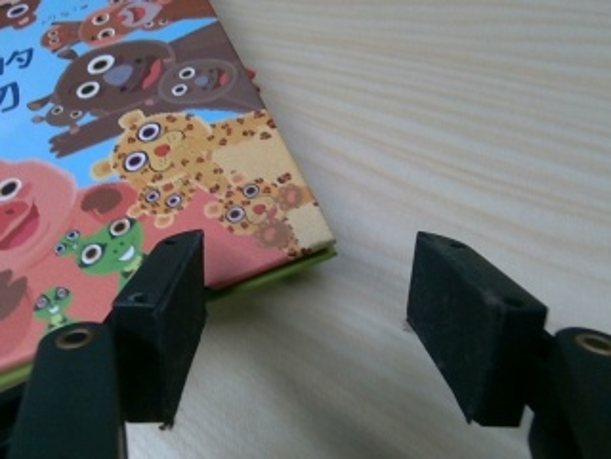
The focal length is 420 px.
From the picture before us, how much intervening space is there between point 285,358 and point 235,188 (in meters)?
0.06

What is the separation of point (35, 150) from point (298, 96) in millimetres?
111

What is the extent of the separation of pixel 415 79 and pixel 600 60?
0.07 m

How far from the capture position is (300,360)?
121 millimetres

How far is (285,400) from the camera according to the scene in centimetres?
11.5

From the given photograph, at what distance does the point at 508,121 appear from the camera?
0.529ft

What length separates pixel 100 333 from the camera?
0.06m

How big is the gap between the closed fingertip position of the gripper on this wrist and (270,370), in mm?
34

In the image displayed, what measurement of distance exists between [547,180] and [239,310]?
0.362 feet

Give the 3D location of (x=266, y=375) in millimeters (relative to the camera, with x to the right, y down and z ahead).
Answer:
(-12, 42, 119)

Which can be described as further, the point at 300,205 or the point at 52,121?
the point at 52,121

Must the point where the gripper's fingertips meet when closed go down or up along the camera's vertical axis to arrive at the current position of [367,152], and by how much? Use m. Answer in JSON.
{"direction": "up", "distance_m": 0.038}

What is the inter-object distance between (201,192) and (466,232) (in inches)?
3.40

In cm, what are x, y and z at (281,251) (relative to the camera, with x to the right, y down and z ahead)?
(-0.7, 0.6, 11.1)

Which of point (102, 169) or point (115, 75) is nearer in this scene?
point (102, 169)

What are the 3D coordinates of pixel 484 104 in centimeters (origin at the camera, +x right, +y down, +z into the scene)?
(6.9, -4.9, 16.8)

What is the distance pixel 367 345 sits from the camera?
0.12 metres

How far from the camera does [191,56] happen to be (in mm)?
180

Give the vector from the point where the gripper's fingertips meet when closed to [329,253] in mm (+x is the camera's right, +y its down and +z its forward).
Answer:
(9, -2, 10)

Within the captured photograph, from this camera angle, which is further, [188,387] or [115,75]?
[115,75]

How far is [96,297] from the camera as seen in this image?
4.17 inches

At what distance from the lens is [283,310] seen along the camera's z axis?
0.13m

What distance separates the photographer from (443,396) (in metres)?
0.11

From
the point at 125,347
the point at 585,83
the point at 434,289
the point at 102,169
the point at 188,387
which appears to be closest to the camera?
the point at 125,347

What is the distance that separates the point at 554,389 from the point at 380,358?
2.22 inches

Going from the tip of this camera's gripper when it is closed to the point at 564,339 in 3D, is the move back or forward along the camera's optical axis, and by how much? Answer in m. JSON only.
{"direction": "back", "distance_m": 0.044}

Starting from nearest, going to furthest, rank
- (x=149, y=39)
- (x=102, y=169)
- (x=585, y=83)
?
(x=102, y=169)
(x=585, y=83)
(x=149, y=39)
